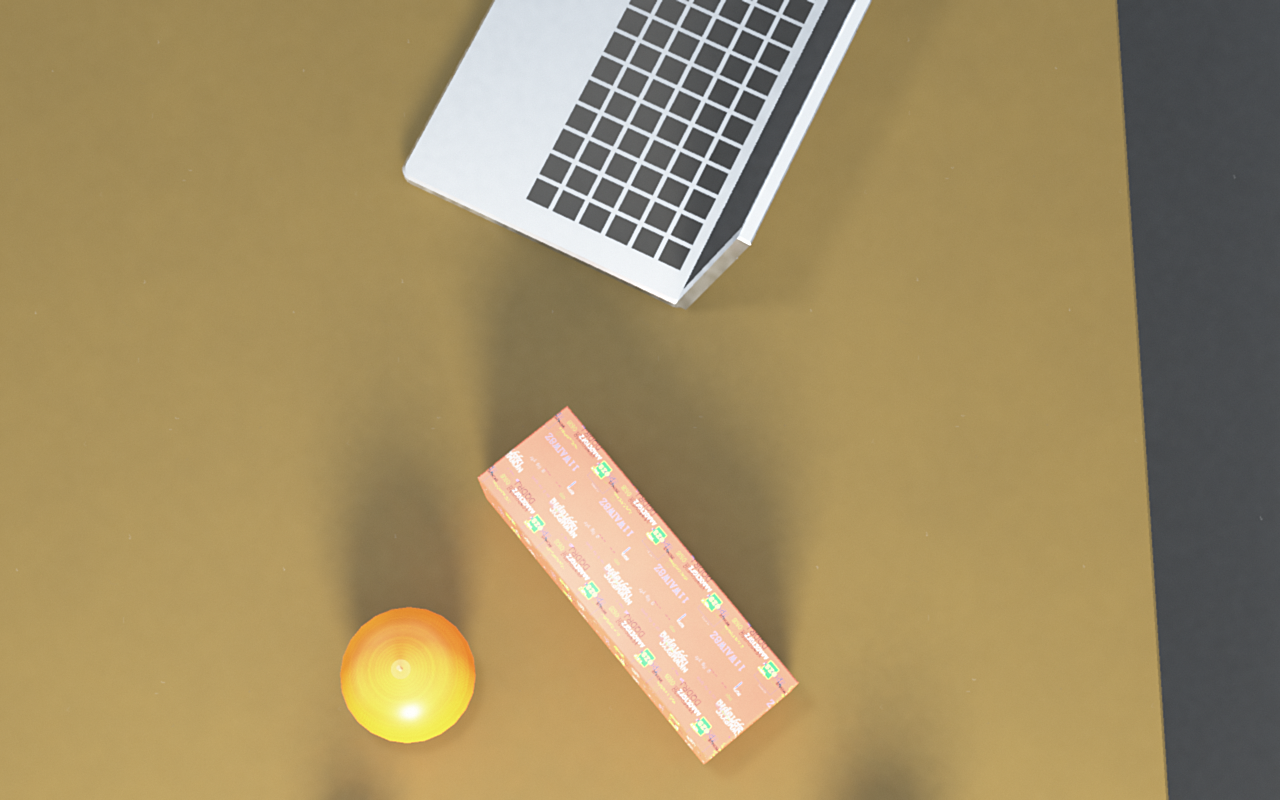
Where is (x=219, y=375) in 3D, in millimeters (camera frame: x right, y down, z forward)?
(-270, -16, 1231)

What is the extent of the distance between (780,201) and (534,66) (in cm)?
18.5

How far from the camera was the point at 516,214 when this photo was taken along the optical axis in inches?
48.94

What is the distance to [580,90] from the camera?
1263 mm

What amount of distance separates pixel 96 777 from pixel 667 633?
365 millimetres

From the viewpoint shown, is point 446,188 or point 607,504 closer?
point 607,504

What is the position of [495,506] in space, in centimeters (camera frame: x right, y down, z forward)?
(-9.0, 6.6, 119.1)

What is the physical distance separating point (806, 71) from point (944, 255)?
0.566 feet

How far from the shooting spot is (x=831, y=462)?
47.96 inches

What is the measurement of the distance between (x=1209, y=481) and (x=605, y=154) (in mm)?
1119

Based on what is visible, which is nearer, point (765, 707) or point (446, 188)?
point (765, 707)

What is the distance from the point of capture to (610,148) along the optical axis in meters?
1.253

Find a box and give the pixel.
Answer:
[636,584]

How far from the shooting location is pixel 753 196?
1.076m

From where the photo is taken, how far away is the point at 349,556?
1.205 meters

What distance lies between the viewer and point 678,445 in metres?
1.221

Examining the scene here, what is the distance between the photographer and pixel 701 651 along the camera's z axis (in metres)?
1.118

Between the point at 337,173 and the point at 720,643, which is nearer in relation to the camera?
the point at 720,643
